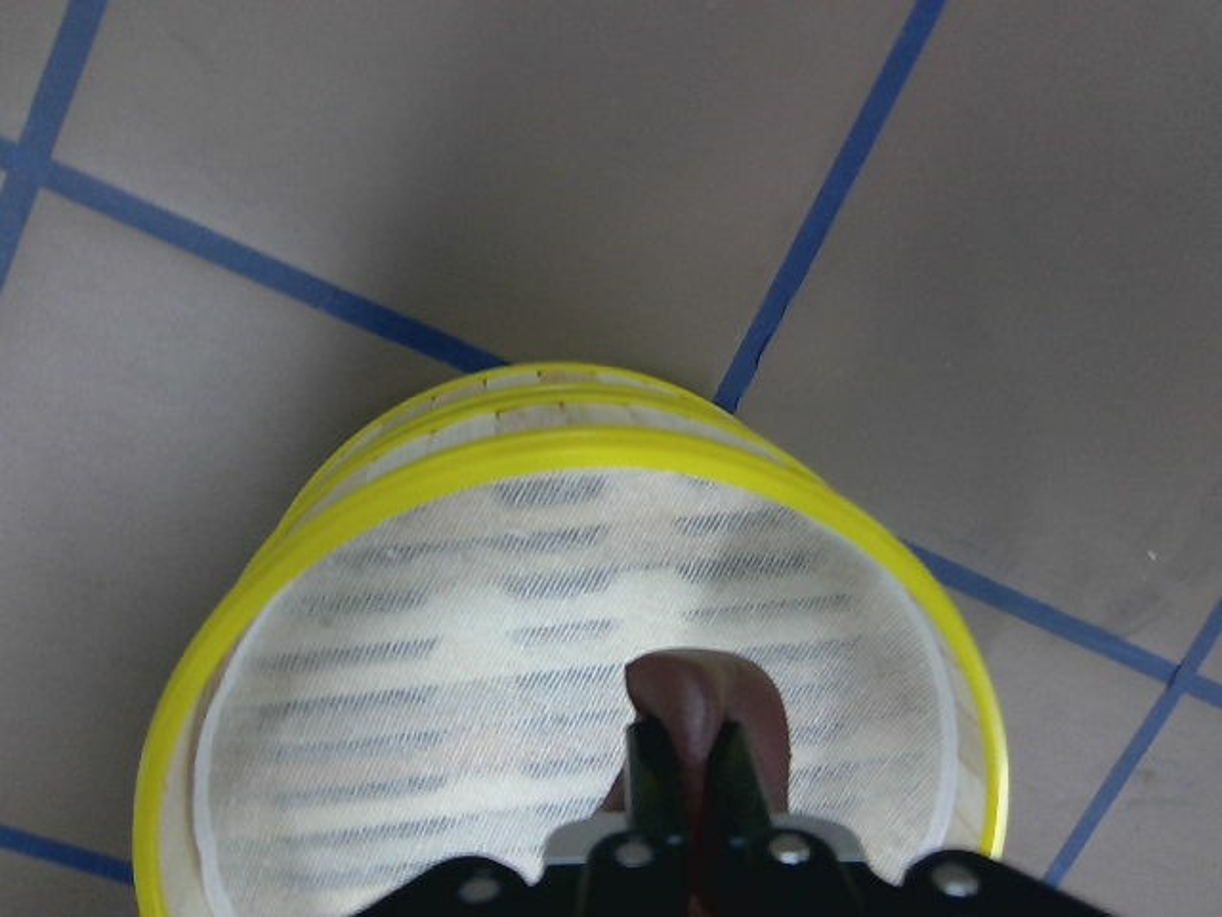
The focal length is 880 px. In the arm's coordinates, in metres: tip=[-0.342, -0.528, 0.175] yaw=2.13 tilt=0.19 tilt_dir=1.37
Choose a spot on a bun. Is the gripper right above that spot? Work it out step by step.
Bun: pixel (711, 715)
Going straight down, the gripper lands at: (617, 595)
Gap right in the picture ≈ 0.003 m
Gap up in the picture ≈ 0.017 m (measured parallel to the ground, though from here the point appears below the landing spot)
Picture right, in the arm's axes = (cos(yaw), sin(yaw)) = (cos(2.13), sin(2.13)) = (-0.531, 0.848)
Picture up, in the arm's axes = (-sin(yaw), cos(yaw)) = (-0.848, -0.531)
Move = gap right × picture right + gap up × picture up = 0.003 × (-0.531, 0.848) + 0.017 × (-0.848, -0.531) = (-0.016, -0.006) m
Target = tip + move = (-0.342, -0.528) + (-0.016, -0.006) = (-0.358, -0.534) m
Distance to move = √((-0.016)² + (-0.006)²) = 0.017 m
Lined up (within 0.02 m)? 0.017 < 0.02, so yes
